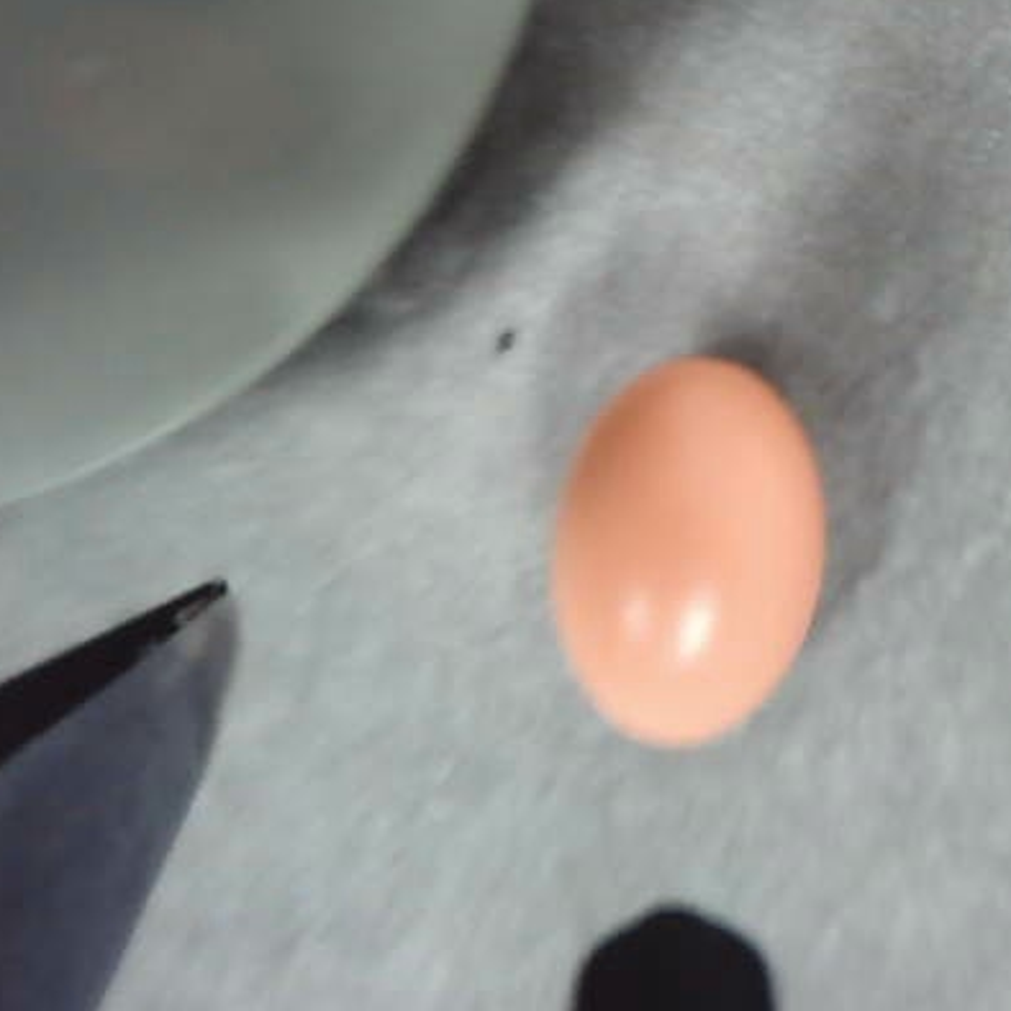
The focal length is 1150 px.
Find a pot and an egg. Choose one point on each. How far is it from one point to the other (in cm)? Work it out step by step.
Pot: pixel (127, 114), depth ≈ 12.1 cm
Egg: pixel (688, 547), depth ≈ 16.9 cm
Offset across the image ≈ 7.9 cm
Depth offset = 16.9 − 12.1 = 4.8 cm
Distance = √(offset across the image² + depth offset²) = √(7.9² + 4.8²) = 9.2 cm
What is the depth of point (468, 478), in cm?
21.3
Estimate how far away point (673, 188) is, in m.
0.211
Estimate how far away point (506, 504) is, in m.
0.212
